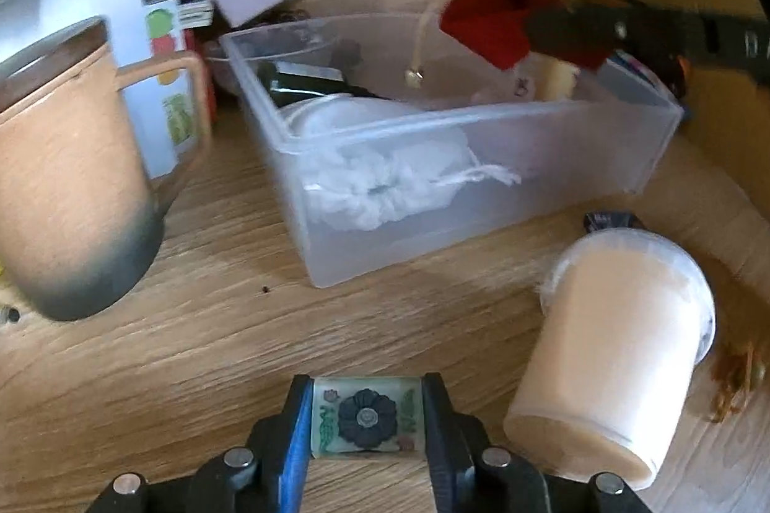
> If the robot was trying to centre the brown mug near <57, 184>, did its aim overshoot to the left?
No
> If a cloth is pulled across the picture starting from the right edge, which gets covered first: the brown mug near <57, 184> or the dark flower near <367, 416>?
The dark flower
